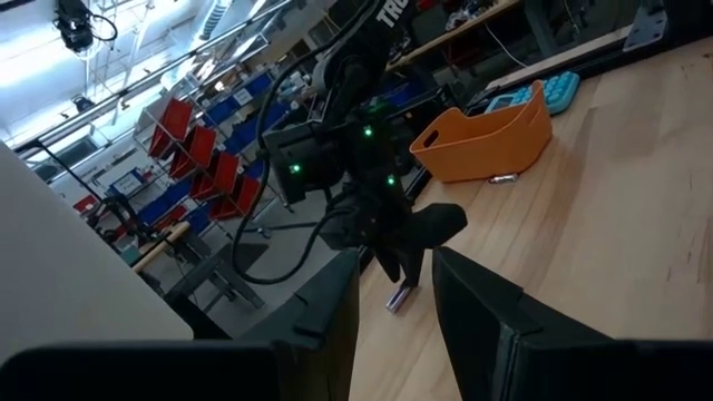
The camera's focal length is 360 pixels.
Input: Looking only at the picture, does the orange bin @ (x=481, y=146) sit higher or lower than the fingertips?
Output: higher
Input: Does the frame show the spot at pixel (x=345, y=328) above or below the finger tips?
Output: below
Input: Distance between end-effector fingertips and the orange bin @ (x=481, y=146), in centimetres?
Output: approximately 44.1 cm
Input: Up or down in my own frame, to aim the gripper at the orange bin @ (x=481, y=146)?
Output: down
